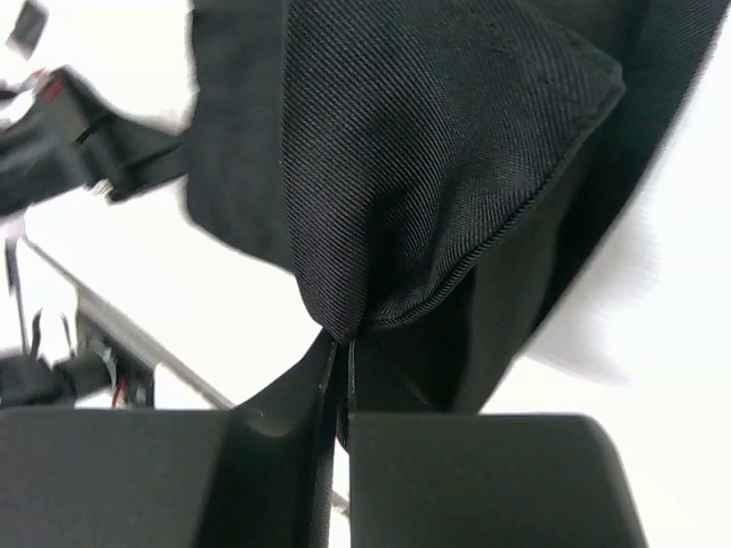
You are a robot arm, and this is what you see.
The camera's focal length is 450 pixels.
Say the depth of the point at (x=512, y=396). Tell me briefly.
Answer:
The camera sees the point at (x=512, y=396) at a depth of 0.270 meters.
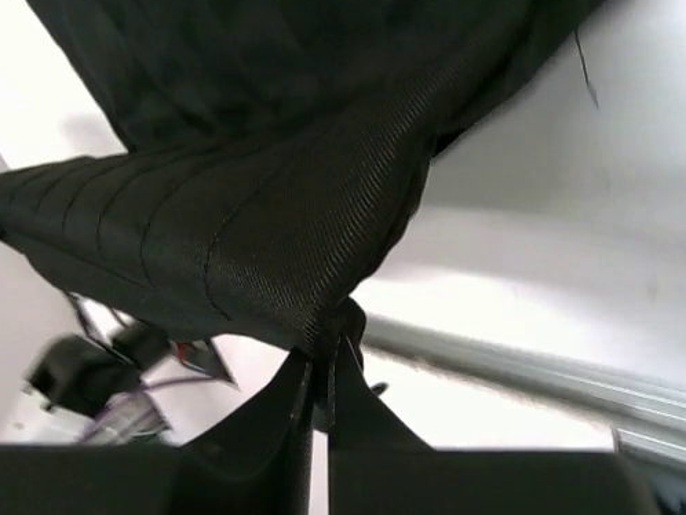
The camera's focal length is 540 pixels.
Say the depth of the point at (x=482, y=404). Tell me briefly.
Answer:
The camera sees the point at (x=482, y=404) at a depth of 0.345 meters.
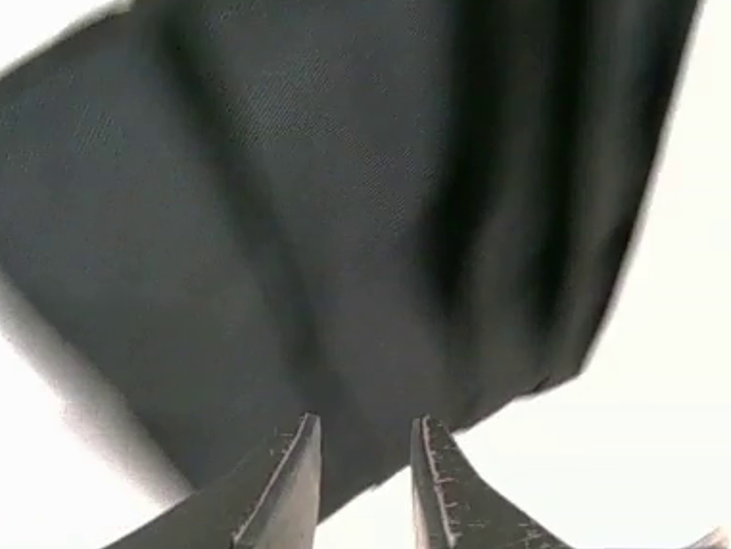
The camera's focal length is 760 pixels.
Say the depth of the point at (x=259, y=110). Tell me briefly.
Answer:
The camera sees the point at (x=259, y=110) at a depth of 0.224 meters.
